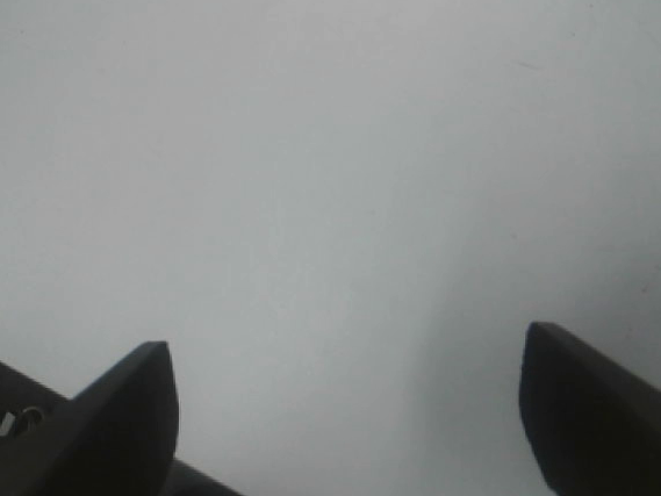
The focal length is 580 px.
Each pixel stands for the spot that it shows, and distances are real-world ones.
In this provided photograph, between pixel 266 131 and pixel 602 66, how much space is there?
16.9cm

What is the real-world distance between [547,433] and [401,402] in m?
0.17

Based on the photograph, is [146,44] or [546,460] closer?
[546,460]

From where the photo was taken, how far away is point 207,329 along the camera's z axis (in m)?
0.30

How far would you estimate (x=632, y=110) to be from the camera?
27.4cm

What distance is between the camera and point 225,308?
0.975ft

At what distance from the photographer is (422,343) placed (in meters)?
0.28

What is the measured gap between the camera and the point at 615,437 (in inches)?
3.48

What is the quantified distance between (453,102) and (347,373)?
5.66 inches

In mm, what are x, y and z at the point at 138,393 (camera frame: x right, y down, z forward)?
(-37, 28, 114)

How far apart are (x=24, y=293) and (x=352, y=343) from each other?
0.18 meters

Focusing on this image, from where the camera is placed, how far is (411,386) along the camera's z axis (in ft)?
0.90

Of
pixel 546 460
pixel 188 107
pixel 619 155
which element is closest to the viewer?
pixel 546 460

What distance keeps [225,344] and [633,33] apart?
0.825ft

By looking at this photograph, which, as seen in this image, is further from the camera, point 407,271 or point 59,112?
point 59,112

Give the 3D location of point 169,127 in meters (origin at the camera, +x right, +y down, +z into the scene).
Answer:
(-0.089, -0.067, 0.319)

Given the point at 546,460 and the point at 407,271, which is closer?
the point at 546,460

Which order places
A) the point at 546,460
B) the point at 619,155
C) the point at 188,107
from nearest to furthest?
the point at 546,460 → the point at 619,155 → the point at 188,107

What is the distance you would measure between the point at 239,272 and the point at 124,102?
0.12m

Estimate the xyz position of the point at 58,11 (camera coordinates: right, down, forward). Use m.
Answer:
(-0.162, -0.141, 0.345)

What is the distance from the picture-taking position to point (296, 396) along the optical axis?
28.5 cm

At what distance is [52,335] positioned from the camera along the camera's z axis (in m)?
0.32

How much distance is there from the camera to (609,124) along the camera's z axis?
0.901 ft
